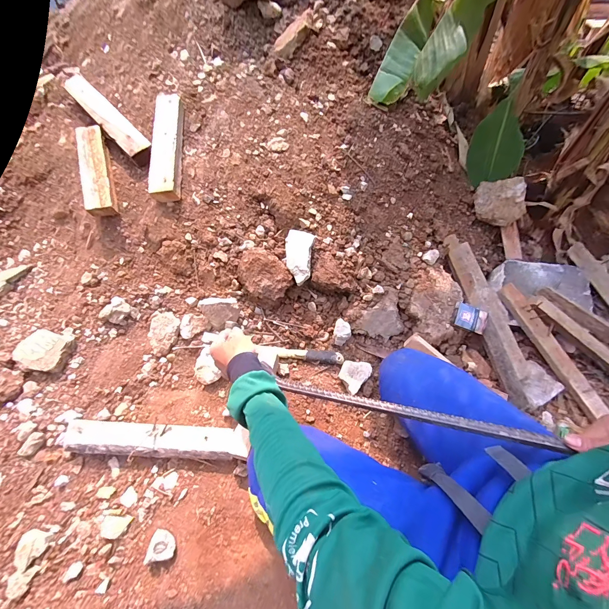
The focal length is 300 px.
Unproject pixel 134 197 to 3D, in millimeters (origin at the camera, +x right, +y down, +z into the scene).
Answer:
(-410, -257, 727)

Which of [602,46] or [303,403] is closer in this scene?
[303,403]

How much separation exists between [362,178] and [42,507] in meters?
0.937

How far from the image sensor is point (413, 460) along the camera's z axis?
69.1 cm

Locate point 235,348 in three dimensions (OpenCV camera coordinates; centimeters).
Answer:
(-11.1, 7.1, 48.5)

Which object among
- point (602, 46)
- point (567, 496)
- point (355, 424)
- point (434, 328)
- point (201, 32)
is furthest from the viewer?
point (602, 46)

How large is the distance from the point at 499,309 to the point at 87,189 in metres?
1.077

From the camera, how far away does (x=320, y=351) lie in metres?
0.722

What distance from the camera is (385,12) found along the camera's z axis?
86.9 cm

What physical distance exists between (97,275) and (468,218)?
101.0 cm

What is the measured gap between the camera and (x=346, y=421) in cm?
69.2

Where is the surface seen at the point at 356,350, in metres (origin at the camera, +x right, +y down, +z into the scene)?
(0.132, 0.115, 0.762)

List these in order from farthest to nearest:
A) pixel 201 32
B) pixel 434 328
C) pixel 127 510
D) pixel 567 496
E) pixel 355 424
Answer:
pixel 201 32, pixel 434 328, pixel 355 424, pixel 127 510, pixel 567 496

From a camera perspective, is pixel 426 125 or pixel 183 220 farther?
pixel 426 125

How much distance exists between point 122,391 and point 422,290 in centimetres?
73.1

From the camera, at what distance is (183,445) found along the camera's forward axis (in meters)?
0.556

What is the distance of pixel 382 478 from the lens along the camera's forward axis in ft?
1.496

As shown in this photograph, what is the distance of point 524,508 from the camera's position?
12.33 inches

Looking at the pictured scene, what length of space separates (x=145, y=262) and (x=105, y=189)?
18.6cm

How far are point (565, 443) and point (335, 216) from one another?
1.978 ft

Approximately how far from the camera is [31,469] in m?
0.548

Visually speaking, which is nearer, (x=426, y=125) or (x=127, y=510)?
(x=127, y=510)

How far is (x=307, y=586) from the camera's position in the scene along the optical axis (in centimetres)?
24.9
